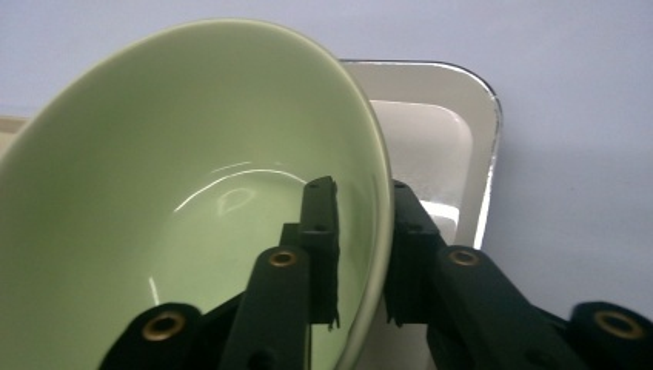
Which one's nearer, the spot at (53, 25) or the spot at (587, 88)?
The spot at (587, 88)
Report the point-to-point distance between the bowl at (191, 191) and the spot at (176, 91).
5.0 cm
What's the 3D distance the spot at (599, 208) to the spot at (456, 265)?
8.2 cm
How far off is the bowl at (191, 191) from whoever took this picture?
15.9 cm
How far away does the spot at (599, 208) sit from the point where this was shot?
11.2 cm
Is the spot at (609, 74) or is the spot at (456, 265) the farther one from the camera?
The spot at (609, 74)
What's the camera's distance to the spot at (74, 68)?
26.8 cm
